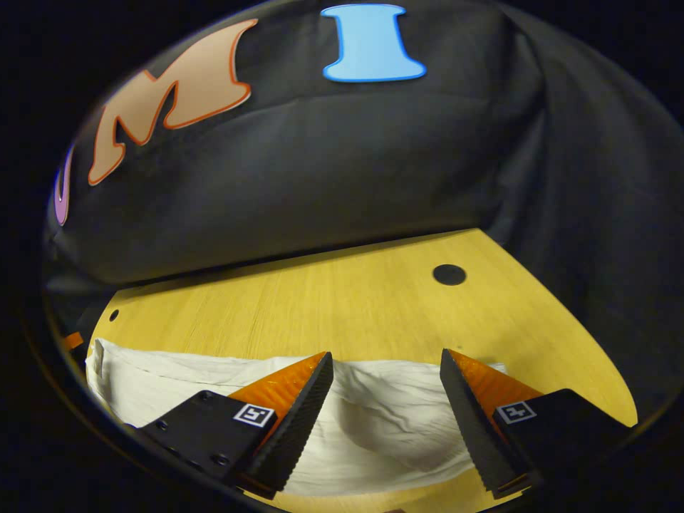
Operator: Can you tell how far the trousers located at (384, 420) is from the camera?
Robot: Around 15.8 cm.
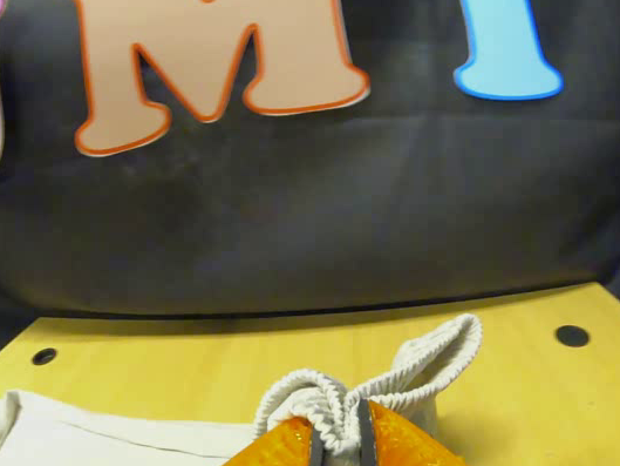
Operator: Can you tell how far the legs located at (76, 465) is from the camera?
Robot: Around 27.7 cm.
